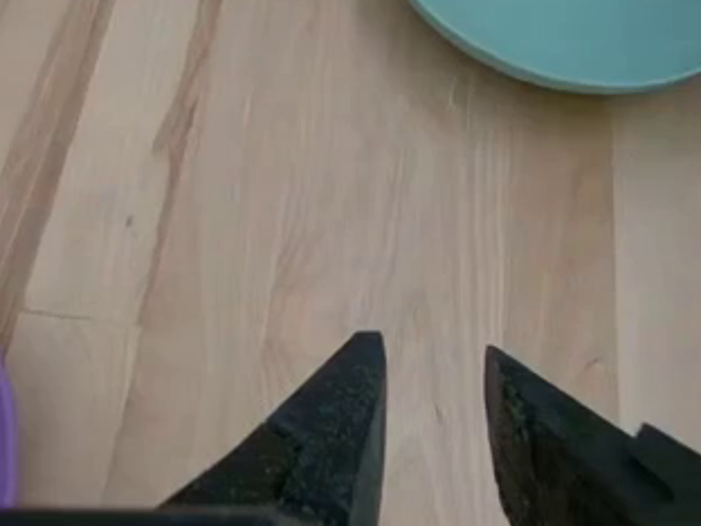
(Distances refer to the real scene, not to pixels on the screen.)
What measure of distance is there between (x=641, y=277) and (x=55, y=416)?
0.778 feet

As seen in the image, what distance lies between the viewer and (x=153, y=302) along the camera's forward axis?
281 mm

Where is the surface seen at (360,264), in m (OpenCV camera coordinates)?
(0.004, 0.000, 0.295)

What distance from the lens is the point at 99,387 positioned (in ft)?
0.880

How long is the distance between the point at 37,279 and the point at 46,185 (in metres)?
0.040

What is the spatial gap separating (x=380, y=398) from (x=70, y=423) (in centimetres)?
20.6

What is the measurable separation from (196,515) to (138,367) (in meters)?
0.247

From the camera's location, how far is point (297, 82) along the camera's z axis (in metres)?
0.322

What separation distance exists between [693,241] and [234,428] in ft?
0.681

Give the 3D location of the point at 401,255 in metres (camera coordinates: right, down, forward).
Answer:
(0.020, -0.003, 0.298)

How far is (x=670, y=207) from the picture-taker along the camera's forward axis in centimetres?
31.8

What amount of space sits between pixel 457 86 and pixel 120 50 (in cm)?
15.2

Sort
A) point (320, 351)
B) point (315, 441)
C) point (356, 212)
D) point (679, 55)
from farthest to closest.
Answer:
point (679, 55)
point (356, 212)
point (320, 351)
point (315, 441)

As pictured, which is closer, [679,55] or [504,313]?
[504,313]

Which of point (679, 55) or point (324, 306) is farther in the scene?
point (679, 55)

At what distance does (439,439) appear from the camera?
27.4 centimetres

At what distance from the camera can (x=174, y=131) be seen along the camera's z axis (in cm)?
30.7

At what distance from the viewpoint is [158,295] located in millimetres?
282

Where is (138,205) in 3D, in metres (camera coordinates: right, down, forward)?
(-0.086, -0.023, 0.294)

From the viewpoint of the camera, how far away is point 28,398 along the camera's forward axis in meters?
0.265

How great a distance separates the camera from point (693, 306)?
0.993 ft

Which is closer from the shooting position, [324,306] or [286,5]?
[324,306]

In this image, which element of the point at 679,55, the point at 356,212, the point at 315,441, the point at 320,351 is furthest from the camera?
the point at 679,55
